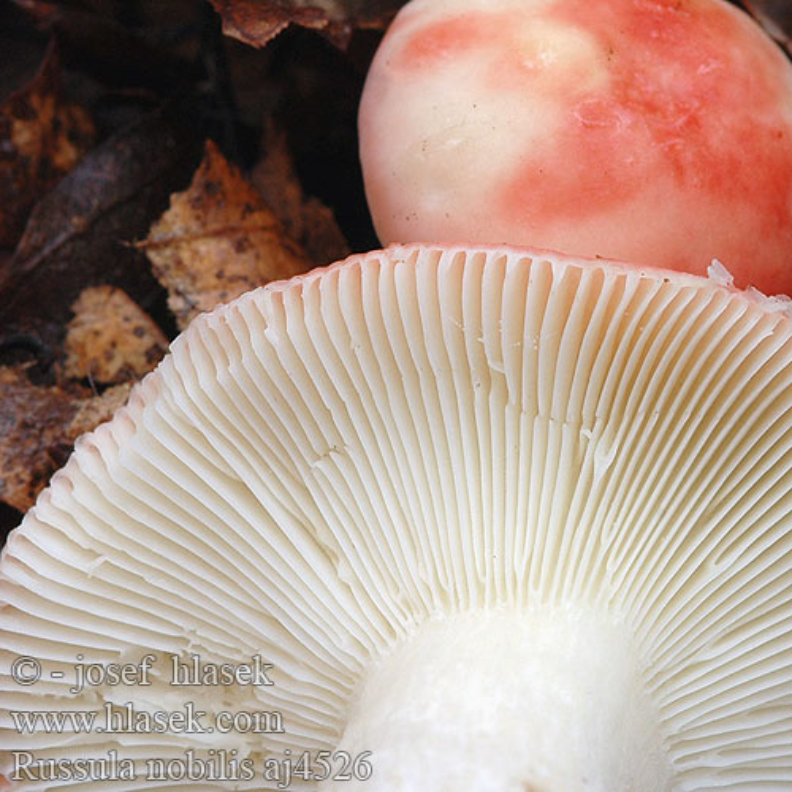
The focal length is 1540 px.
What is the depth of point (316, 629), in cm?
8.6
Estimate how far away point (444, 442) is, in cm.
8.3
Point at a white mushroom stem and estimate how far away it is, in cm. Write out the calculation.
Position in the image: (512, 707)
Edge pixels: (350, 713), (654, 707)
Apparent size = √((654 - 350)² + (713 - 707)²) = 304 px
Physical size ≈ 1.6 cm
Depth = focal length · physical size / apparent size = 1540 · 1.6 / 304 = 8.1 cm
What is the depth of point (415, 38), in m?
0.097
